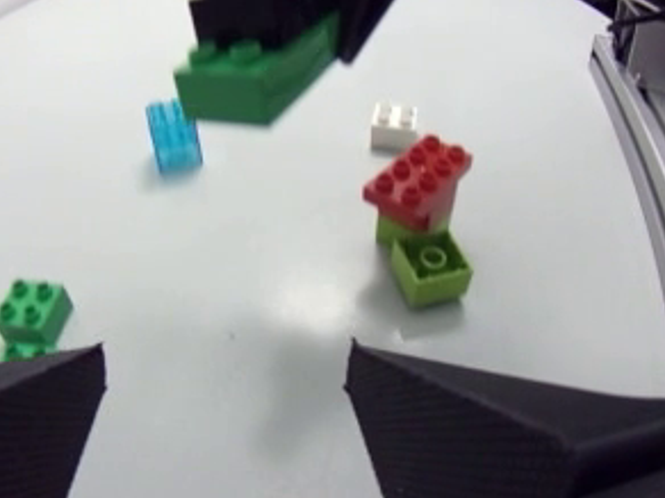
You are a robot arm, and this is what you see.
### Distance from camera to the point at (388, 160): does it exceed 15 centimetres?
yes

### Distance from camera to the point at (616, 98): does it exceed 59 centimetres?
no

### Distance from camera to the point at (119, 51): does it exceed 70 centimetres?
no

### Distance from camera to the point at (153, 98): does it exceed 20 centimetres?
yes

